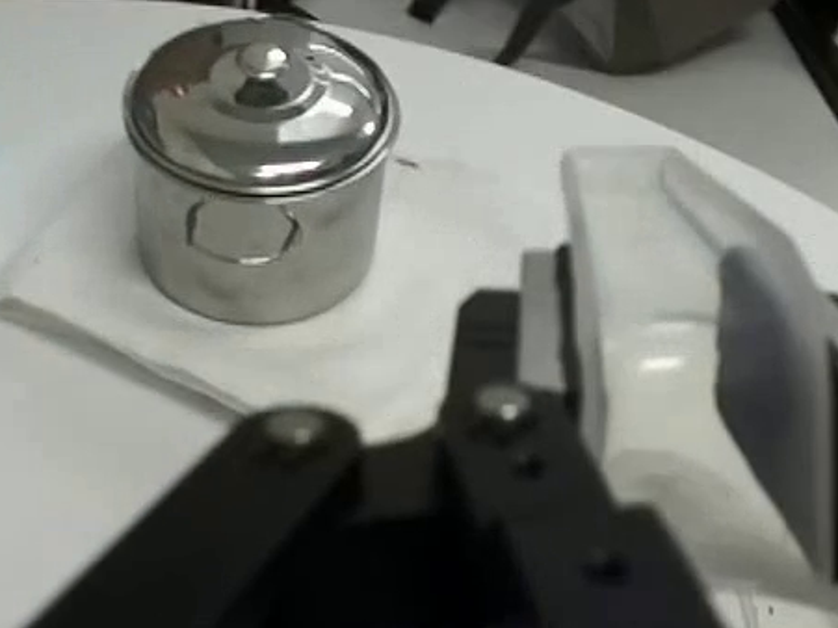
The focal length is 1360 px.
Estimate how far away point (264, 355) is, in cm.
48.7
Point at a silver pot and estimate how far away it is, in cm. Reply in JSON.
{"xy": [262, 108], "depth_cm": 46.2}
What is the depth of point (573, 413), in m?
0.138
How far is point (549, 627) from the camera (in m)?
0.093
